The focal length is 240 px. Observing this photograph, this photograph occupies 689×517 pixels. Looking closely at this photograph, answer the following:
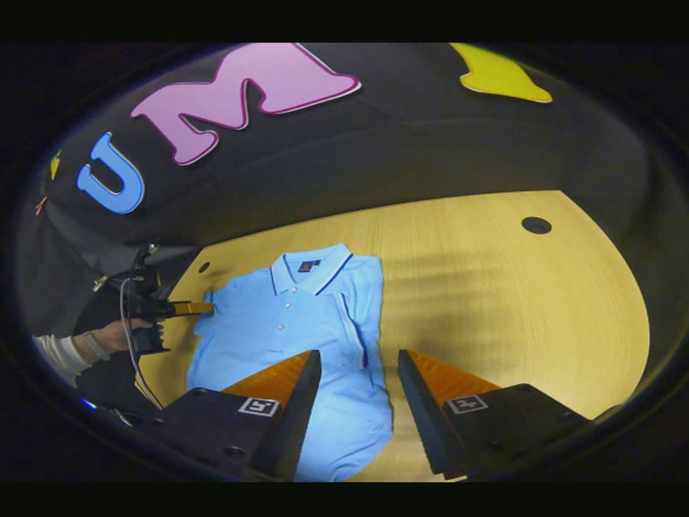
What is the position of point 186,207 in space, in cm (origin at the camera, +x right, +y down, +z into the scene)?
(-41.8, -15.4, 49.2)

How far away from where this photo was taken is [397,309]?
12.16 inches

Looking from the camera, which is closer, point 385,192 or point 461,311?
point 461,311

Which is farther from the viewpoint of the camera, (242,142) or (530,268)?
(242,142)

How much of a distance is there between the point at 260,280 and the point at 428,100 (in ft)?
1.635

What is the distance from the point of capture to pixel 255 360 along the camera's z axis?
1.061 ft

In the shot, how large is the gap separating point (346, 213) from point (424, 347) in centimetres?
38.4

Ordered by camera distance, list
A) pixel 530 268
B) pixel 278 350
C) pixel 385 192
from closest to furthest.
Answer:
pixel 530 268 → pixel 278 350 → pixel 385 192

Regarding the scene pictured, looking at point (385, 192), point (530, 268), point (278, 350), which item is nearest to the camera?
point (530, 268)

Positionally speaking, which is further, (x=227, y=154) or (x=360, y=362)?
(x=227, y=154)

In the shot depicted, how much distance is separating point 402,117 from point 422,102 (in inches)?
1.80

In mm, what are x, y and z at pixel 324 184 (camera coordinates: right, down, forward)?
(-44, -176, 455)

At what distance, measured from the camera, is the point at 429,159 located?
37.2 cm

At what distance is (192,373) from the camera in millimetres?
344

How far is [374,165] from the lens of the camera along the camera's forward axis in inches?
15.83

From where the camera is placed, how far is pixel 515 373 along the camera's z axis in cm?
17.7

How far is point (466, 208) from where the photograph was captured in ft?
1.320

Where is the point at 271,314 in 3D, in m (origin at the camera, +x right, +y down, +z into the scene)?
(-0.133, 0.113, 0.390)

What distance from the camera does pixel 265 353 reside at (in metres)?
0.329

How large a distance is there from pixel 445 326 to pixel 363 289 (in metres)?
0.142

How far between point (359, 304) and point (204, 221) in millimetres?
512

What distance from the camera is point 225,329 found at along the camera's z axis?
403 millimetres

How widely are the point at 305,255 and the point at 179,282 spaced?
57.4 centimetres
